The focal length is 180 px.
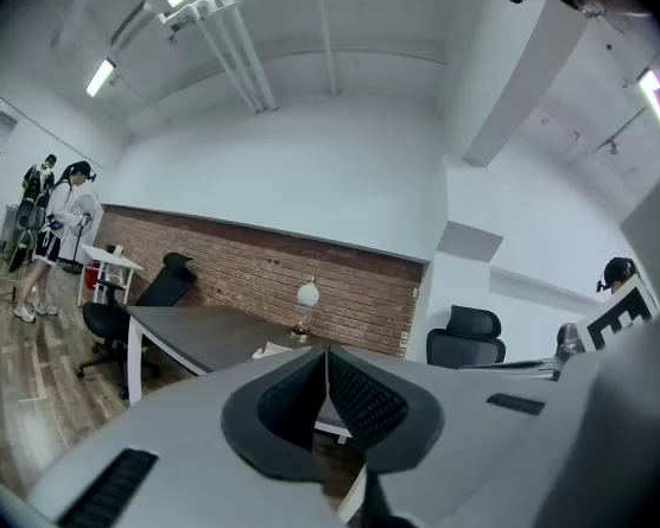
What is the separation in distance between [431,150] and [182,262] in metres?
2.326

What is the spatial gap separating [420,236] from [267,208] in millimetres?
1135

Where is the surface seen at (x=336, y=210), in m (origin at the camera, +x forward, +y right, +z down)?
(1.229, 0.046, -0.377)

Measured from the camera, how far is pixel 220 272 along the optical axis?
4.611 ft

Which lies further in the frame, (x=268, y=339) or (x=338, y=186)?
(x=338, y=186)

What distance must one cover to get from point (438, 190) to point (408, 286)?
716 millimetres

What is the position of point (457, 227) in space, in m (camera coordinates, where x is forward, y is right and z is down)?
(0.910, 0.744, -0.212)

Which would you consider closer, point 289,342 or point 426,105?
point 289,342

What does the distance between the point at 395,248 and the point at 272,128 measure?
1641 millimetres

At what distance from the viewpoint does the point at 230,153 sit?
1490 mm

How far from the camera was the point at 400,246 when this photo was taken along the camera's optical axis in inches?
44.76

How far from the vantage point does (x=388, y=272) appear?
1248 mm

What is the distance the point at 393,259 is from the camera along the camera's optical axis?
4.137ft

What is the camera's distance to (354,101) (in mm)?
1440

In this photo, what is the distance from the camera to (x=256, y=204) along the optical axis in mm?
1322

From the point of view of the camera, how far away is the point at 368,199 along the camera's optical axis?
1217mm

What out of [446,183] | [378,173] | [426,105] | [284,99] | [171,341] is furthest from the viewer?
[284,99]

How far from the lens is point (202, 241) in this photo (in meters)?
1.491

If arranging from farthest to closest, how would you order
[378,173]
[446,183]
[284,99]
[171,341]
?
[284,99]
[378,173]
[446,183]
[171,341]

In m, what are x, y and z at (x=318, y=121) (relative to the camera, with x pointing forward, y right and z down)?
(1.428, -0.103, -1.353)

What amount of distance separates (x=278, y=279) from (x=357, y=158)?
114.2 cm

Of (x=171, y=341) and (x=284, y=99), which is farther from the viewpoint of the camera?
(x=284, y=99)

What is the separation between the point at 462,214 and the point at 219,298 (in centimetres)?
187.2
